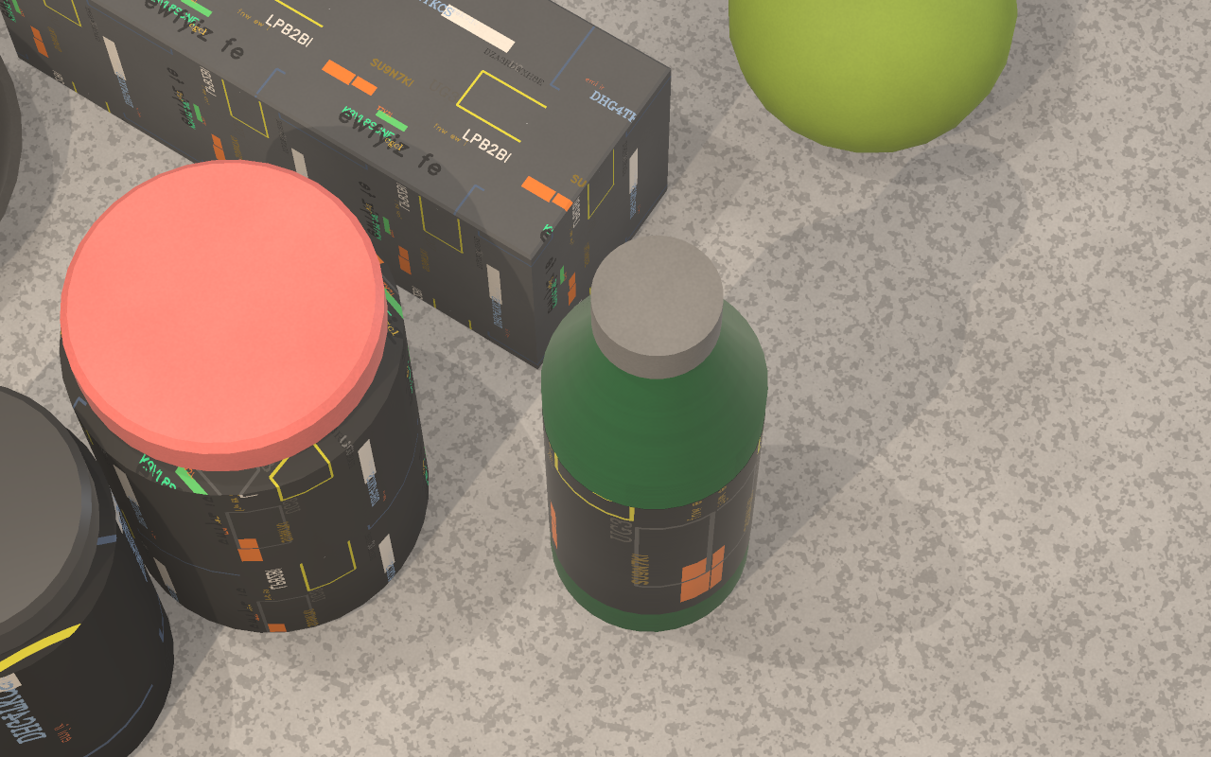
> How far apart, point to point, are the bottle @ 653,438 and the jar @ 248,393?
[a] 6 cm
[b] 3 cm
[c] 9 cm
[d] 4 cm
c
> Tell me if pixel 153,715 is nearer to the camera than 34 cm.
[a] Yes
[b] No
b
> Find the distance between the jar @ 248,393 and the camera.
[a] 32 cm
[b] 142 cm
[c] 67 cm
c
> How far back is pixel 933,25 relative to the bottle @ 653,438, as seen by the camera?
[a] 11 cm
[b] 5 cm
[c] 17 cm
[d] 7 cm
a
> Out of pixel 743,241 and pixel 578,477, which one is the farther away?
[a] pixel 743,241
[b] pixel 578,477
a
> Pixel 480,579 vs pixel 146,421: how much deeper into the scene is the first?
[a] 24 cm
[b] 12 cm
b
